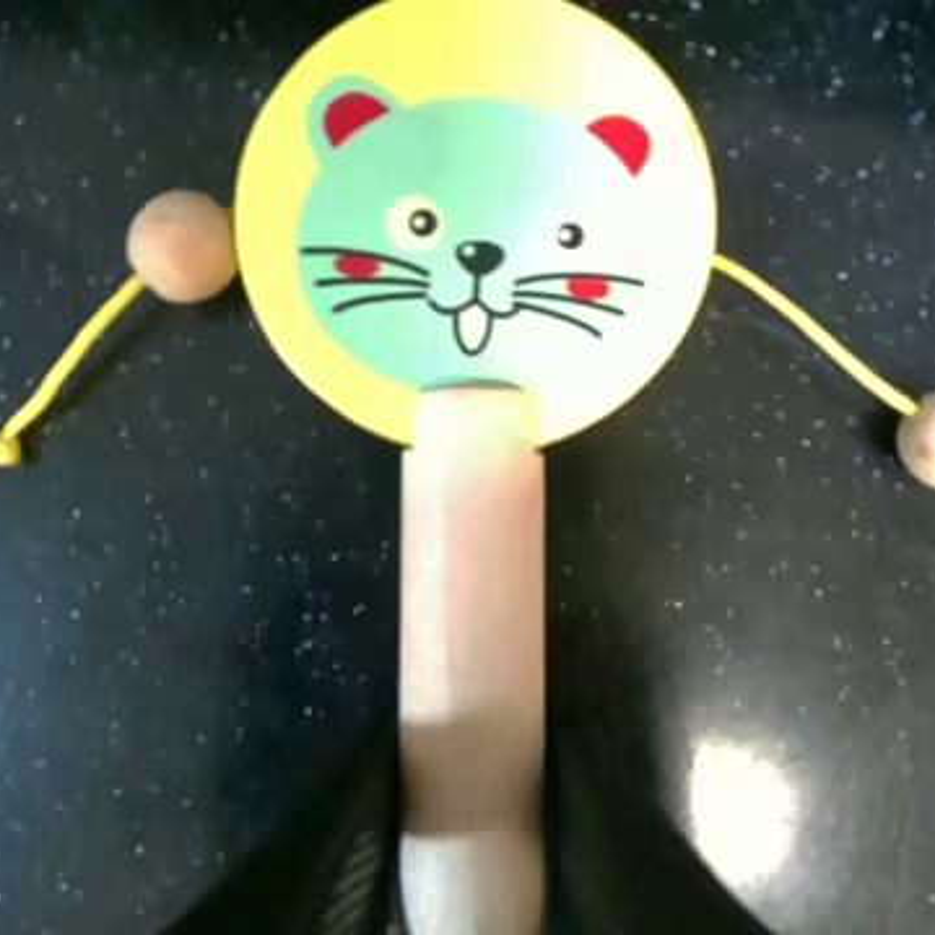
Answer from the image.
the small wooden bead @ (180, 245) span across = 1 centimetre
